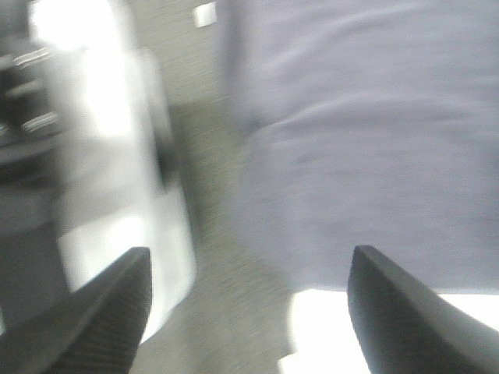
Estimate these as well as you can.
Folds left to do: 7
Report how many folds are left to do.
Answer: 7 folds
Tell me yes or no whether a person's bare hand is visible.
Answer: No, none is visible.
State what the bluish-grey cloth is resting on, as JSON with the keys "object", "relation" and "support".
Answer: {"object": "bluish-grey cloth", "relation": "on", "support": "grey-brown surface"}
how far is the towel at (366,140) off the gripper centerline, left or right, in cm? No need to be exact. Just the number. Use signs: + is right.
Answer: 11
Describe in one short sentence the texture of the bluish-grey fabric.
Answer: The fabric looks soft and has wrinkles and folds running across it.
